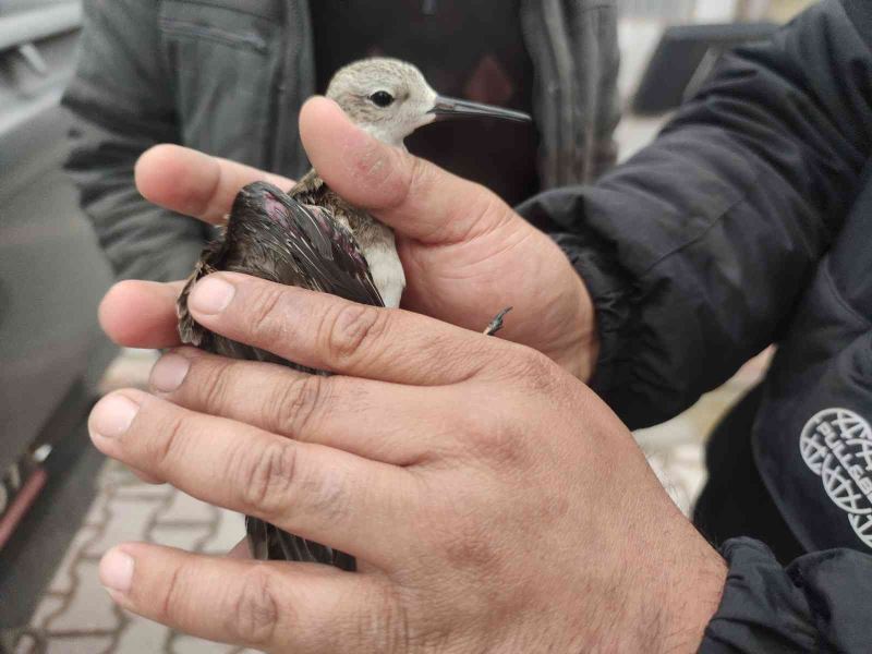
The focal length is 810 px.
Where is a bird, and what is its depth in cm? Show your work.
Position in the image: (325, 241)
Endpoints: (251, 550), (386, 58)
Apparent size = sqrt((386 - 251)**2 + (550 - 58)**2) = 510 px
Actual size ~ 14.5 cm
Distance from the camera = focal length * actual size / apparent size = 810 * 14.5 / 510 = 23.0 cm
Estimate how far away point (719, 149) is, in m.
0.28
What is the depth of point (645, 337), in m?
0.27
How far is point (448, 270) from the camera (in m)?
0.27
